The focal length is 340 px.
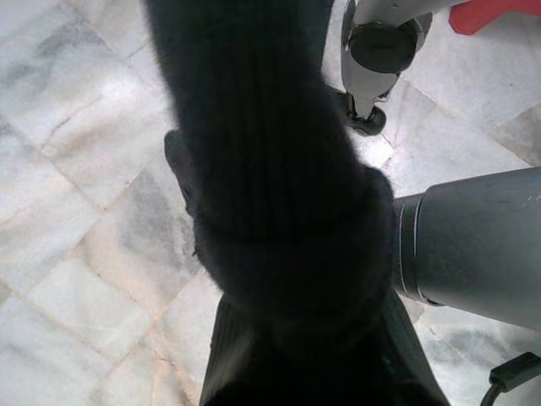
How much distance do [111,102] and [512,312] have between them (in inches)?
29.73

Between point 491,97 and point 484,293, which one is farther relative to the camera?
point 491,97

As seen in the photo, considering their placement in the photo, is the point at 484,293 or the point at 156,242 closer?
the point at 484,293

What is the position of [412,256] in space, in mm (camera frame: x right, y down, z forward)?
(87, 31, 204)

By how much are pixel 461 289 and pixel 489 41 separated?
0.770m

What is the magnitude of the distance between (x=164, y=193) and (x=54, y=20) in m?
0.419

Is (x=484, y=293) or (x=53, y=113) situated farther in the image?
(x=53, y=113)

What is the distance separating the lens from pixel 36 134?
0.704 meters

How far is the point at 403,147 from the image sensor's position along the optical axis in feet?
2.394

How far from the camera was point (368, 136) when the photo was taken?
72.5 cm

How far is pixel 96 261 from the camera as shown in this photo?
2.350 feet

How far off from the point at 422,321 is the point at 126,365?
25.54 inches

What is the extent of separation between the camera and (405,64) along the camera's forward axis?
1.209 ft

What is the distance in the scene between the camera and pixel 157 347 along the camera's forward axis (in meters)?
0.730

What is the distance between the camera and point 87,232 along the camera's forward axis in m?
0.714

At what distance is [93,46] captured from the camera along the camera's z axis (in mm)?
698

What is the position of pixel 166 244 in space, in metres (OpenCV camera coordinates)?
(-0.220, 0.082, 0.721)

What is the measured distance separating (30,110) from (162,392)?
26.20 inches

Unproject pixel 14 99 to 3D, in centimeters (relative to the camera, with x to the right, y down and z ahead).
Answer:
(-53.0, -22.2, 69.8)

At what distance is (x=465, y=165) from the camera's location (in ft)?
2.417

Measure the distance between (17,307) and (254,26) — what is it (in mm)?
883
